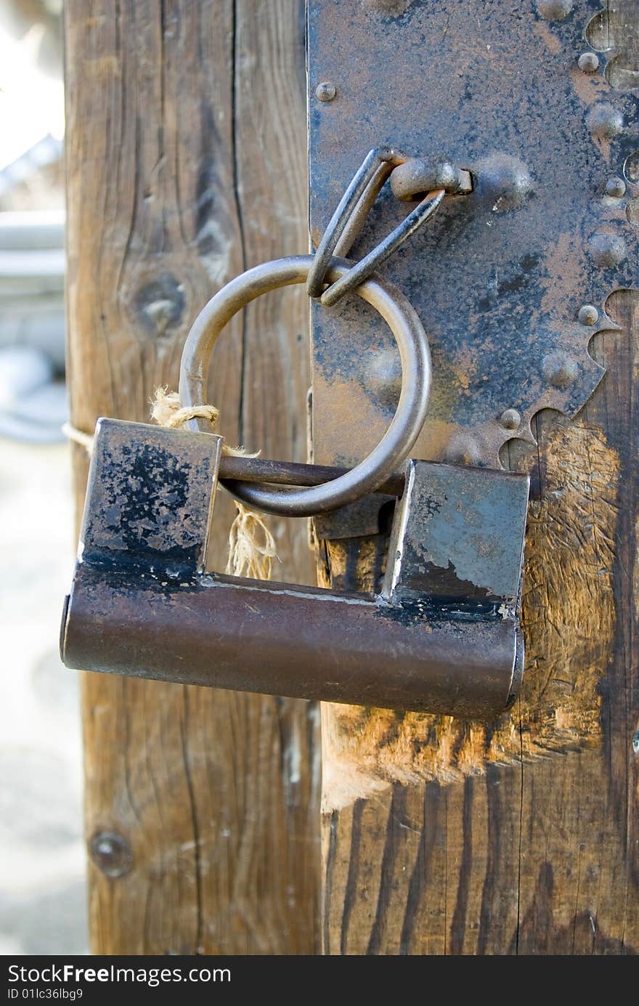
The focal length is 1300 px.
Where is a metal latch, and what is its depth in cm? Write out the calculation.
Position in the image: (302, 625)
Edges: (88, 504), (519, 577)
Apparent span = √((519 - 88)² + (577 - 504)²) = 437 px
Physical span ≈ 15.0 cm
Distance from the camera = focal length · physical span / apparent span = 1300 · 15.0 / 437 = 44.6 cm
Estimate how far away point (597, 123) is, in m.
0.464
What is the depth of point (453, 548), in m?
0.448
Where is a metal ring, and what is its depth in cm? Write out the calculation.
Position in the image: (404, 409)
Edges: (232, 280), (393, 471)
Apparent span = √((393 - 232)² + (471 - 280)²) = 250 px
Physical span ≈ 8.6 cm
Distance from the camera = focal length · physical span / apparent span = 1300 · 8.6 / 250 = 44.7 cm
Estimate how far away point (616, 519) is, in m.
0.486
